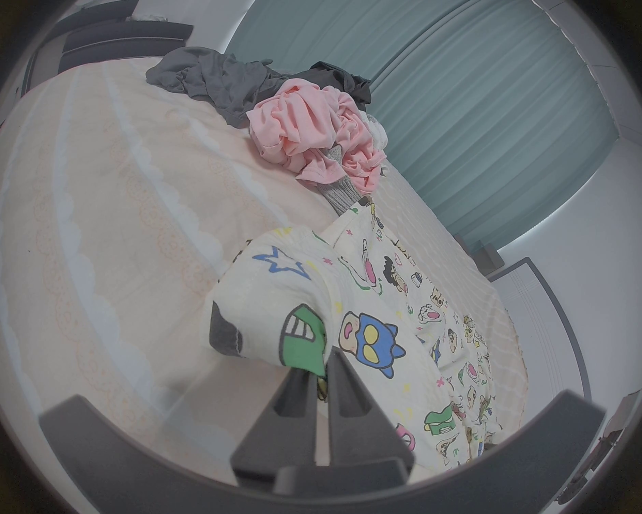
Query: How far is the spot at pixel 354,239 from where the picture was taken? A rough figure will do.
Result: 17 cm
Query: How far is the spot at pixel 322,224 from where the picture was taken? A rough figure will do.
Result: 20 cm
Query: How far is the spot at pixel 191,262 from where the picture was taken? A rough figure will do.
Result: 10 cm
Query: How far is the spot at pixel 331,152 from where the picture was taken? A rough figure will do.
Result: 24 cm
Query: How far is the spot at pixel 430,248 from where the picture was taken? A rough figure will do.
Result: 46 cm
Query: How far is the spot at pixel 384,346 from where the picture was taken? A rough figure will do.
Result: 11 cm
